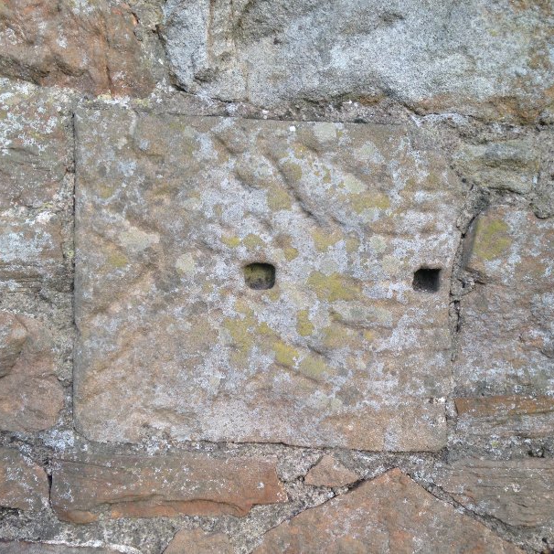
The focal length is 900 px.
The scene depth at the brown sandstone block at [161, 485] is 88.1 cm.
The scene depth at the flat rectangular stone block at [258, 315] is 86.6 cm.
The scene depth at the point at [271, 84] is 87.0 cm.
The scene depth at the point at [16, 194] is 86.1 cm.
The scene depth at the point at [133, 44] is 86.4 cm.
The scene depth at the point at [295, 409] is 87.6 cm.
A straight line from the flat rectangular stone block at [258, 315] to the brown sandstone block at [161, 485] would be 19.3 cm long.
